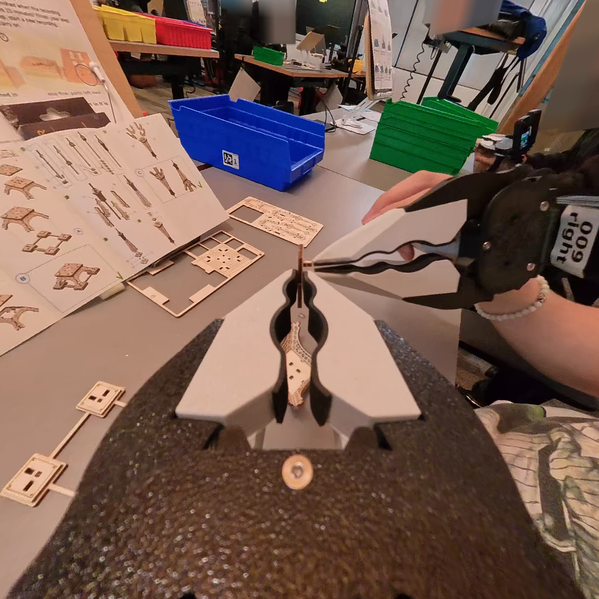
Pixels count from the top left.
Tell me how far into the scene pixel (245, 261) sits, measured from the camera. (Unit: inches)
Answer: 14.7 inches
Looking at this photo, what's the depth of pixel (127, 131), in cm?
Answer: 32.7 centimeters
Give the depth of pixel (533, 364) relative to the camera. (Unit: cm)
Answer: 32.1 centimeters
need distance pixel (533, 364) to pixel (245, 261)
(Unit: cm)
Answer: 40.7 centimeters
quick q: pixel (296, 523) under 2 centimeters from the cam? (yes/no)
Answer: no
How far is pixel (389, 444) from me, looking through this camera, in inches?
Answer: 2.3 inches
